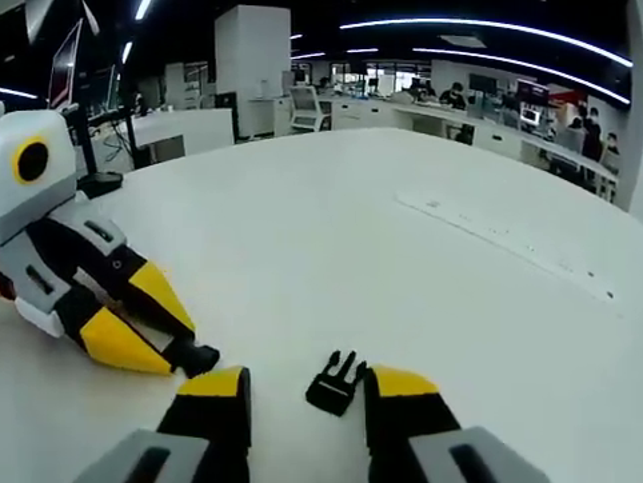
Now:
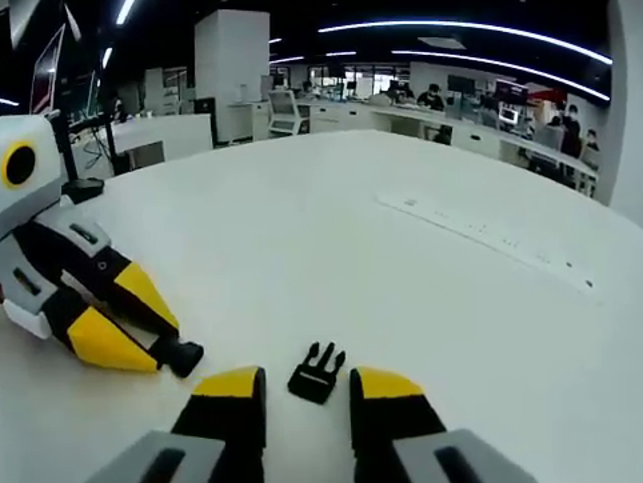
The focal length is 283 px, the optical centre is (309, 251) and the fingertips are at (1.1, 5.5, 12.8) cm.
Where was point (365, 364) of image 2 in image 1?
[382, 363]
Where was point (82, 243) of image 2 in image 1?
[97, 241]
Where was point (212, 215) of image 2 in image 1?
[235, 212]
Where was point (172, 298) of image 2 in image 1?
[189, 298]
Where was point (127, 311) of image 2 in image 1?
[142, 311]
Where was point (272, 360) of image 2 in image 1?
[291, 367]
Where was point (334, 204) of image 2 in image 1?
[358, 204]
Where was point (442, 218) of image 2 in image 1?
[464, 221]
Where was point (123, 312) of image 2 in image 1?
[137, 313]
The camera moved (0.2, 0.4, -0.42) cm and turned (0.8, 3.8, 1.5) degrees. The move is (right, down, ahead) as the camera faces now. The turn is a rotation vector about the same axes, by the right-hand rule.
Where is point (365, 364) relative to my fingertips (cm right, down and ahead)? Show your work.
In image 1: (382, 363)
Lens distortion: small
Corrected for the turn = (382, 363) rotated by (-0.8, -3.8, -1.5) degrees = (366, 364)
Shift in x = 366 - 365 = 1 px, too small to triangulate
Depth ≈ 13.3 cm
Right of the camera ≈ 2.8 cm
Down from the camera ≈ 5.7 cm
Offset = (right, down, depth) - fingertips = (2.8, 5.7, 13.3) - (1.1, 5.5, 12.8) = (1.7, 0.2, 0.5) cm
Would the fingertips close on that exact spot? maybe
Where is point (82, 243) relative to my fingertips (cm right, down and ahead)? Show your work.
In image 1: (97, 241)
Lens distortion: too large to triangulate
Depth ≈ 13.5 cm
Right of the camera ≈ -14.3 cm
Down from the camera ≈ -0.5 cm
Offset = (right, down, depth) - fingertips = (-14.3, -0.5, 13.5) - (1.1, 5.5, 12.8) = (-15.4, -6.0, 0.7) cm
Would the fingertips close on that exact spot? no
